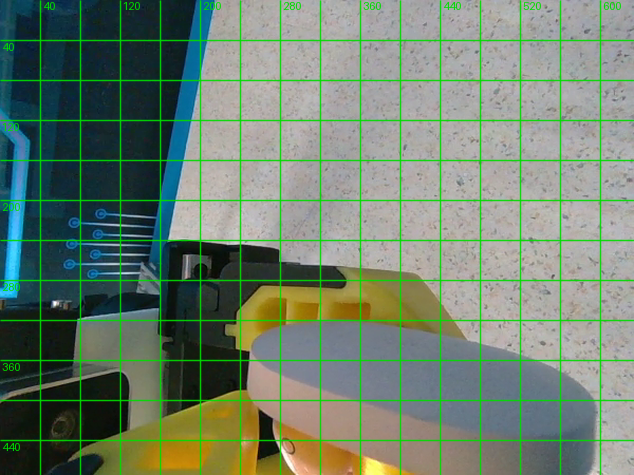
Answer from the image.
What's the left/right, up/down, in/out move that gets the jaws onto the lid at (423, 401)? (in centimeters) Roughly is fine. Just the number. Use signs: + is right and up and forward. (+2, +3, -2)
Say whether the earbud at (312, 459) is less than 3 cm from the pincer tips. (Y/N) Y
